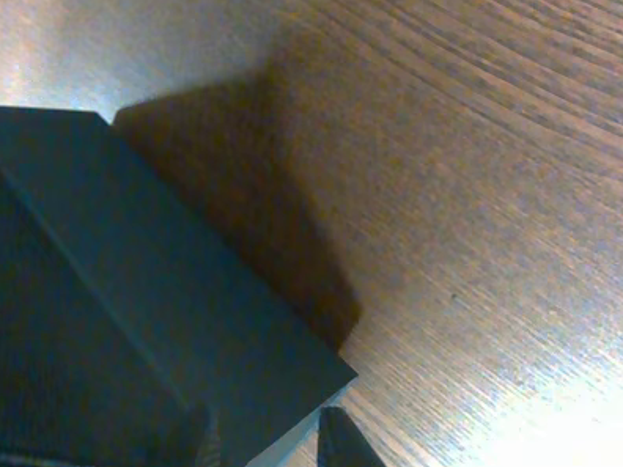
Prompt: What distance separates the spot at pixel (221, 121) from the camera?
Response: 9.9 inches

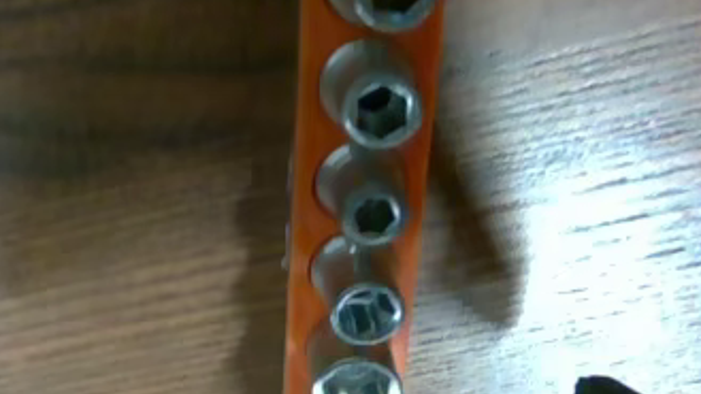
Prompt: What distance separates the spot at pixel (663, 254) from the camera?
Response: 4.4 inches

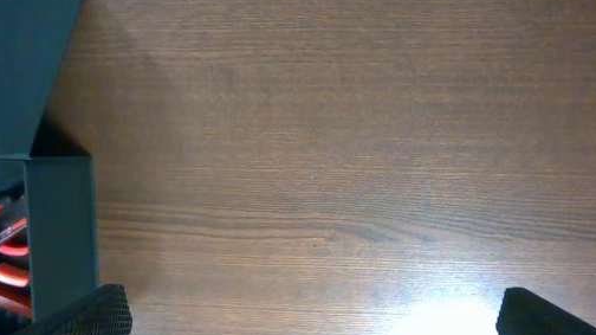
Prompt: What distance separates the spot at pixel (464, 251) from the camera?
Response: 14.4 inches

